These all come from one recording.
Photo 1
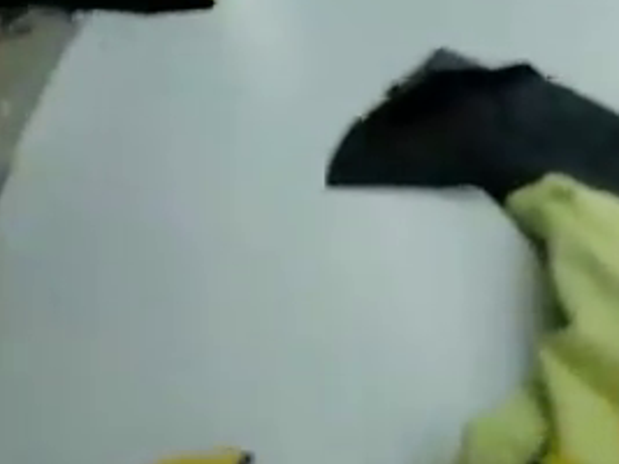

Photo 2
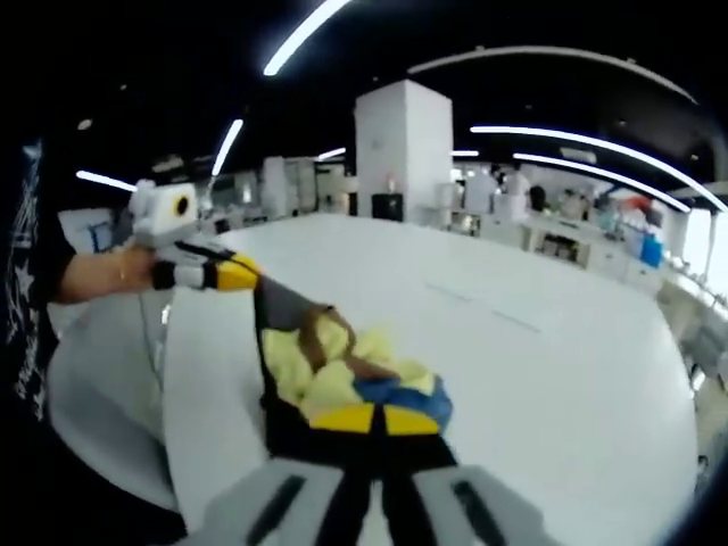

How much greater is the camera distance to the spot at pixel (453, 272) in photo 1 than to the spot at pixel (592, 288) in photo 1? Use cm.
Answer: 3.3
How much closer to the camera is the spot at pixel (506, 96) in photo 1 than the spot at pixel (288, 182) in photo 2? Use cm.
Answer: 518.5
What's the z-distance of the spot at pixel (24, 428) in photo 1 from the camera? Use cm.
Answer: 17.8
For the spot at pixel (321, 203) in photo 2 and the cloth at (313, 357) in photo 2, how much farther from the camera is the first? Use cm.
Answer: 594.5
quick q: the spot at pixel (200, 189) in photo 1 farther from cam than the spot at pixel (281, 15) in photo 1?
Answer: No.
